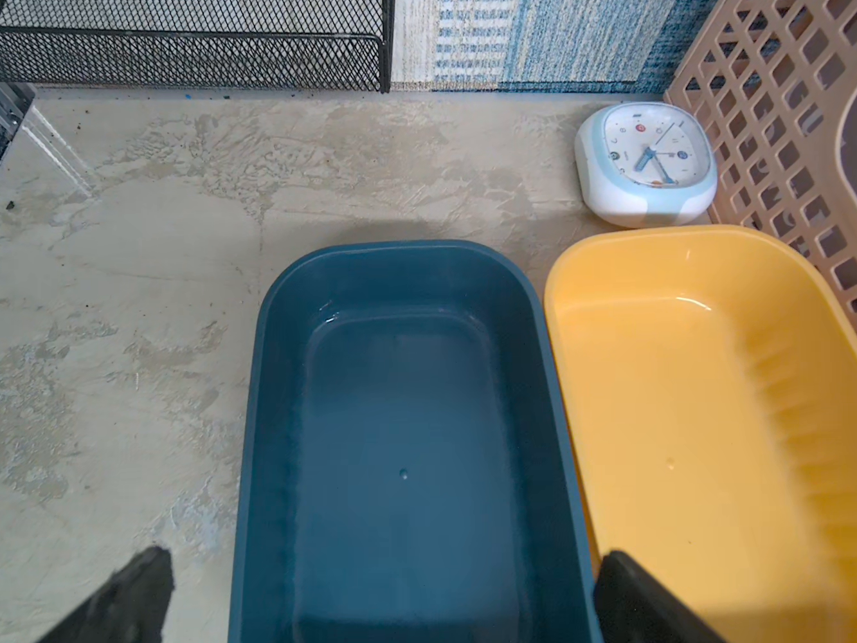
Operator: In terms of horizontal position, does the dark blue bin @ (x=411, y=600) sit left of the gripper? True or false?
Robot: False.
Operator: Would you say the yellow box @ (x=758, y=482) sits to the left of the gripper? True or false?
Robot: False.
